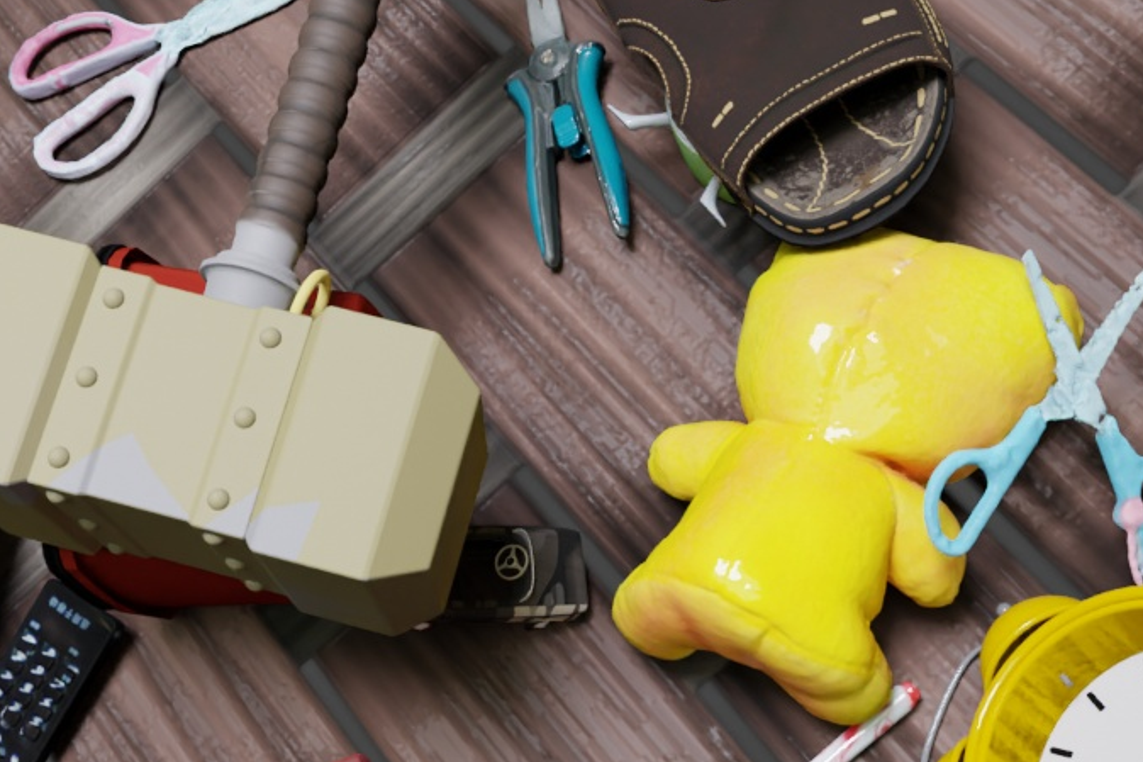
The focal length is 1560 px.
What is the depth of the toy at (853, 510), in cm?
58.6
